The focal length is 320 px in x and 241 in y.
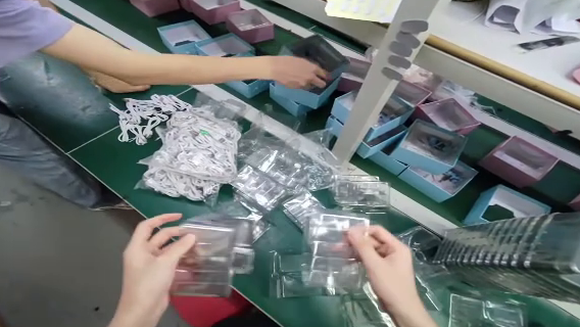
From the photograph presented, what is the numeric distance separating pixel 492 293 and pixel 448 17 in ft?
2.141

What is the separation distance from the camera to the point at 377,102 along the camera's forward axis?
1.681ft

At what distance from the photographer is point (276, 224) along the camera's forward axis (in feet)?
2.372

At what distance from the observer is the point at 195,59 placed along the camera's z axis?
57.3cm

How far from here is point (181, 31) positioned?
104.4cm

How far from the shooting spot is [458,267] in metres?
0.595

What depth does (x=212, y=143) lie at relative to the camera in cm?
70.1

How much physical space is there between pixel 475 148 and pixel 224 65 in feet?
2.426

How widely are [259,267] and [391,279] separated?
1.118 ft

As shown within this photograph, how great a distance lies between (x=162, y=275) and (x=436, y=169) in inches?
25.08

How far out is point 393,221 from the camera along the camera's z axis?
2.415ft

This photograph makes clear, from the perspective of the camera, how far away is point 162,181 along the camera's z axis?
0.720 metres

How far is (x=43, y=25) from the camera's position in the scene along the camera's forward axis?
0.456 meters

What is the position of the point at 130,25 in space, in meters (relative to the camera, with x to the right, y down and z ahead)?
(-0.656, -0.751, 1.313)

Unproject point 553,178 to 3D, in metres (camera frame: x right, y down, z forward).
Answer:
(0.716, 0.054, 0.867)

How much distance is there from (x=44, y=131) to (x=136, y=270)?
82.0 cm

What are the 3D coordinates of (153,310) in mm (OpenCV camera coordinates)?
(-136, 194, 321)

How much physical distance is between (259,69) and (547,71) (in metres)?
0.451
